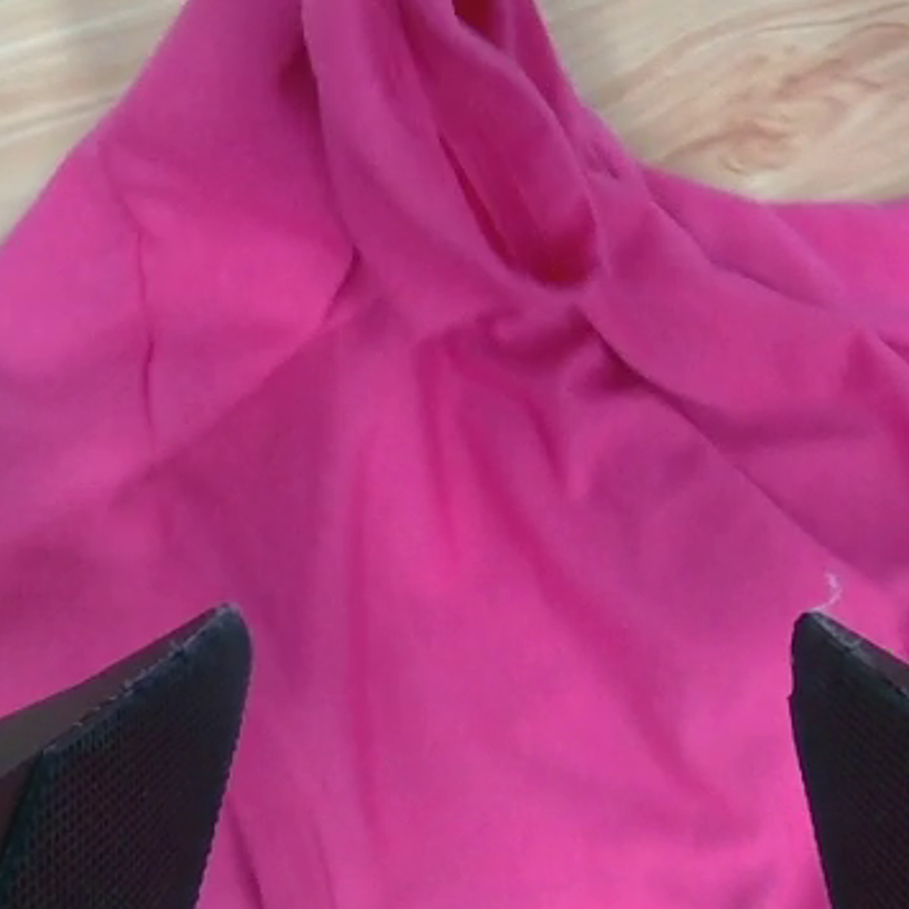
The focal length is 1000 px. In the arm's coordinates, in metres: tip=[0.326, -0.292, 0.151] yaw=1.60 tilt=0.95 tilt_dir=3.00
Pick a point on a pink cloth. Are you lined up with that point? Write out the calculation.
Pink cloth: pixel (348, 345)
Spot straight below the gripper: (412, 617)
Gap right in the picture ≈ -0.020 m
Gap up in the picture ≈ 0.071 m
Picture right, in the arm's axes = (cos(yaw), sin(yaw)) = (cos(1.60), sin(1.60)) = (-0.029, 1.000)
Picture up, in the arm's axes = (-sin(yaw), cos(yaw)) = (-1.000, -0.029)
Move = gap right × picture right + gap up × picture up = -0.020 × (-0.029, 1.000) + 0.071 × (-1.000, -0.029) = (-0.070, -0.022) m
Goal = tip + move = (0.326, -0.292) + (-0.070, -0.022) = (0.256, -0.314) m
Distance to move = √((-0.070)² + (-0.022)²) = 0.073 m
Lined up (within 0.02 m)? 0.073 ≥ 0.02, so no
